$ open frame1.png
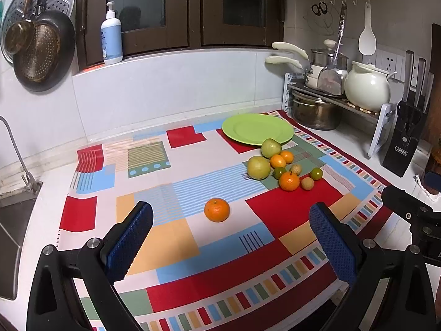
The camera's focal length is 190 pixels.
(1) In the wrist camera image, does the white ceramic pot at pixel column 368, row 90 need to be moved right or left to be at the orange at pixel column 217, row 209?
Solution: left
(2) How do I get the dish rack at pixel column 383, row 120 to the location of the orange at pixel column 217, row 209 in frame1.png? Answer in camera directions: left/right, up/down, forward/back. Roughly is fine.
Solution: 426 mm left, 172 mm down and 88 mm back
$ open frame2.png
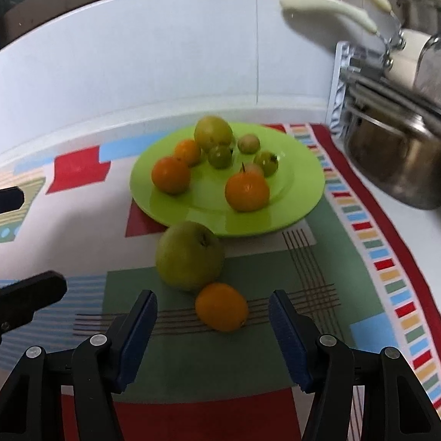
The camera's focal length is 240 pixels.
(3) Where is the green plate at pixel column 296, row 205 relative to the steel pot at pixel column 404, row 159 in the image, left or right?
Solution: left
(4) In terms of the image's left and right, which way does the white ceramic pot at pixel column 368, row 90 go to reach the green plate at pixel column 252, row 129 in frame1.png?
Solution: left
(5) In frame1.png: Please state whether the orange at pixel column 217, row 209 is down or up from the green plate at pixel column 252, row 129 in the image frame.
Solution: down
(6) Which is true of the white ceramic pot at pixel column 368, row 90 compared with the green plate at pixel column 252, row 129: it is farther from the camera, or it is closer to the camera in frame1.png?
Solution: closer
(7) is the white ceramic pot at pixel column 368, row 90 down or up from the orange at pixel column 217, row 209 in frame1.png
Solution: up
